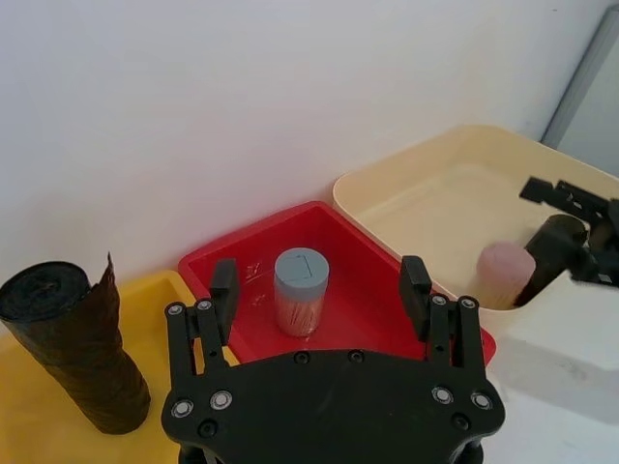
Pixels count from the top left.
Depth to the point at [290, 300], please. Around 33.8cm.
40cm — is the point at [404, 170] closer than that to the camera? No.
the depth at the point at [357, 267]? Around 40.4cm.
Could you figure out which of the point at [21, 123] and the point at [375, 372] is farther away? The point at [21, 123].
For this image, determine the depth of the point at [443, 423]. Around 9.9cm.
